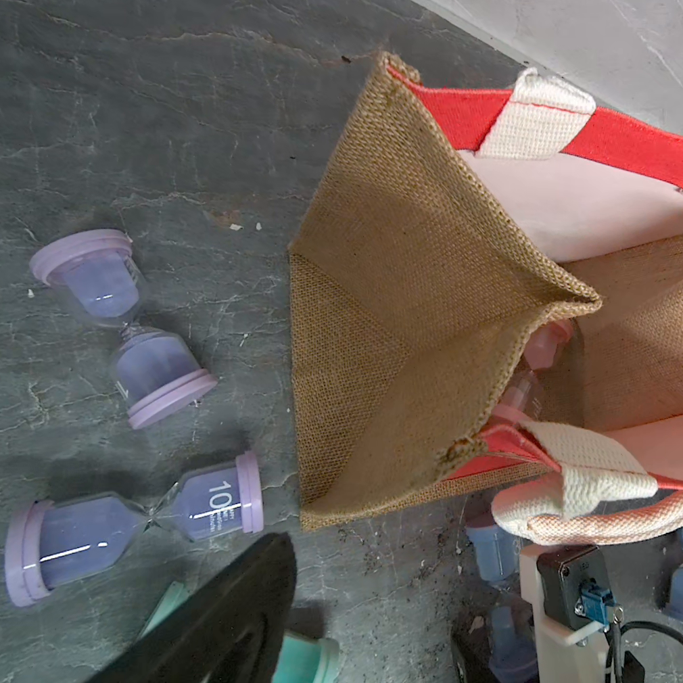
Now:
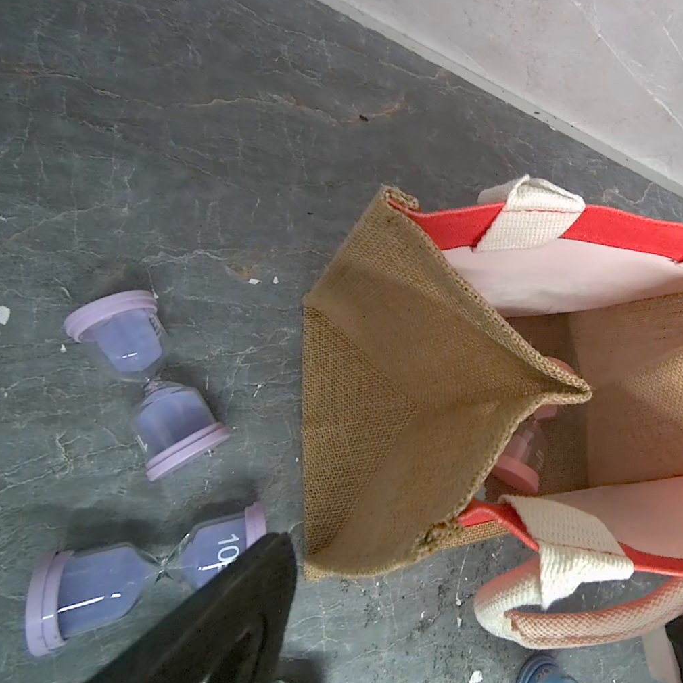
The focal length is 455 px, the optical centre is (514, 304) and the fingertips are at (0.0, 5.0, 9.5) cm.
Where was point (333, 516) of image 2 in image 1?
[328, 464]
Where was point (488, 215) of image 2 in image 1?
[494, 105]
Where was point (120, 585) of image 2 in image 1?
[106, 534]
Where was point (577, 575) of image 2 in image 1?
[601, 495]
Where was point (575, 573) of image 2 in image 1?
[599, 494]
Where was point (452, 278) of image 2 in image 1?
[457, 171]
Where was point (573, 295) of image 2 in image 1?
[571, 238]
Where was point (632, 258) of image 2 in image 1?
[637, 186]
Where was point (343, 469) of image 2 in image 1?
[337, 416]
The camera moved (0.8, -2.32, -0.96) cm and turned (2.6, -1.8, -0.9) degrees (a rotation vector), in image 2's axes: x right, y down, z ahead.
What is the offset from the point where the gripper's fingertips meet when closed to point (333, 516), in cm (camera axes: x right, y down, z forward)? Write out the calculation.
Same point in image 1: (328, 464)
Lens distortion: small, but non-square pixels can throw off triangulation
Estimated depth: about 30.3 cm
Right of the camera: about -12.1 cm
Down from the camera: about 13.2 cm
From the fingertips = (right, down, depth) - fingertips = (-12.1, 13.2, 30.3) - (0.0, 5.0, 9.5) = (-12.1, 8.2, 20.8) cm
Is that point where the fingertips would close? no
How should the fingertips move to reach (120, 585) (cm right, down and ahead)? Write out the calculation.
Same point in image 1: (106, 534)
Lens distortion: small, but non-square pixels can throw off triangulation
Estimated depth: about 24.0 cm
Right of the camera: about -20.8 cm
Down from the camera: about 13.9 cm
From the fingertips = (right, down, depth) - fingertips = (-20.8, 13.9, 24.0) - (0.0, 5.0, 9.5) = (-20.8, 8.9, 14.5) cm
Is that point where the fingertips would close? no
